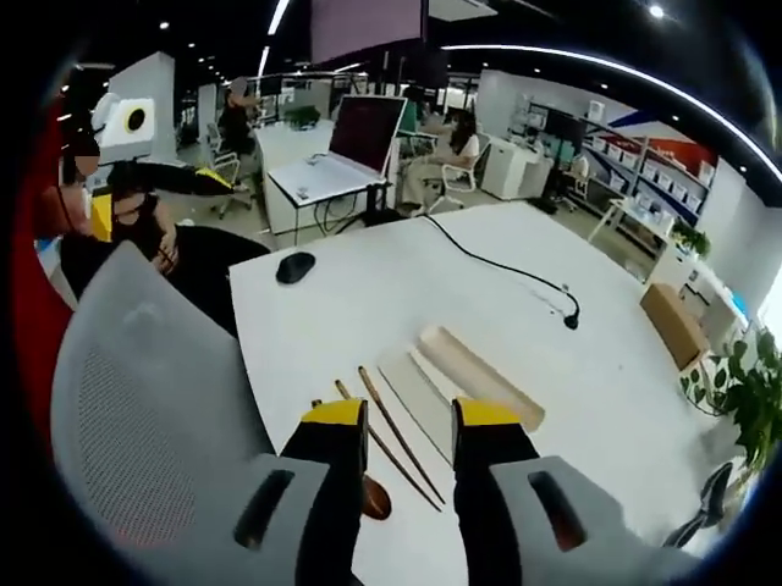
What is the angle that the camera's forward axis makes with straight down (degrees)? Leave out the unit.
48
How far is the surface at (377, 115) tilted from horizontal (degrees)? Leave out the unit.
75
